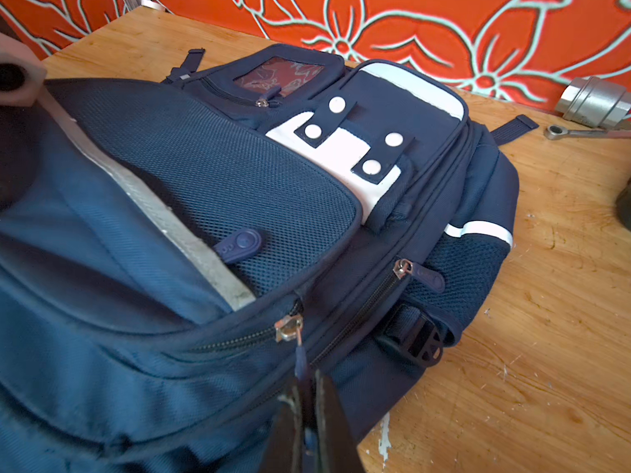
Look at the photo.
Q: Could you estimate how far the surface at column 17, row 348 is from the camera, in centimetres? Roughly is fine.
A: Depth: 11 centimetres.
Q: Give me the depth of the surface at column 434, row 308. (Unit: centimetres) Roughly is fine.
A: Approximately 18 centimetres.
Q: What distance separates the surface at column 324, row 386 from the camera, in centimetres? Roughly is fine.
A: That's 9 centimetres.
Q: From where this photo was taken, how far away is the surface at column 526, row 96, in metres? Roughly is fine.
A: The depth is 0.40 metres.
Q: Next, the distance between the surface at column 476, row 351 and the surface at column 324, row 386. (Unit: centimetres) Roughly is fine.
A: 20 centimetres or so.
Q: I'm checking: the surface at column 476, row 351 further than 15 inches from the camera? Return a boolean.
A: False
